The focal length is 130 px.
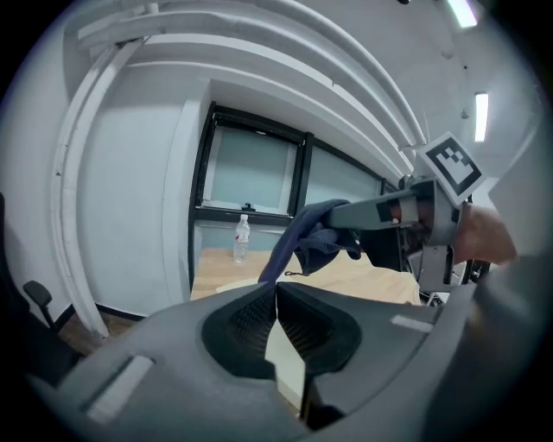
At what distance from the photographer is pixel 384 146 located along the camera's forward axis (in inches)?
50.55

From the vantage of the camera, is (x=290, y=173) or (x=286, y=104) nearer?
(x=286, y=104)

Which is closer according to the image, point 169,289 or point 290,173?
point 169,289

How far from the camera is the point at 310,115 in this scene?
0.878 meters

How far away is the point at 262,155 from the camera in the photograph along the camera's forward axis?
1104 mm

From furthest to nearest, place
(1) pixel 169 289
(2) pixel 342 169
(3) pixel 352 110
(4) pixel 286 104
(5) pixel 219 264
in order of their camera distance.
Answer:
1. (2) pixel 342 169
2. (3) pixel 352 110
3. (4) pixel 286 104
4. (1) pixel 169 289
5. (5) pixel 219 264

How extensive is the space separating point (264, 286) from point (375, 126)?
177.6 centimetres

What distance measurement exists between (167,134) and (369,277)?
1368 millimetres

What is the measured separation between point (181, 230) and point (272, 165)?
0.916m

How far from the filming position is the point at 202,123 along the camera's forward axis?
735 mm

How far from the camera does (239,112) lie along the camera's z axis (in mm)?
899

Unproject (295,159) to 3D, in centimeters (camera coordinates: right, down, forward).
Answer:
(19.0, -59.1, 122.2)

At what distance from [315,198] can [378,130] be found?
3.571 ft

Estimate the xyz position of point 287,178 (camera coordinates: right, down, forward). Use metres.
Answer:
(0.102, -0.394, 1.235)

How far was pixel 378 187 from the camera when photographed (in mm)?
1930

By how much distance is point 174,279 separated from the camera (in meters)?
0.657

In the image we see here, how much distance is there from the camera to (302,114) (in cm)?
88.4

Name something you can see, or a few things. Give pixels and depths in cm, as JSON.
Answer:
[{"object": "cloth", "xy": [315, 236], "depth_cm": 13.8}]
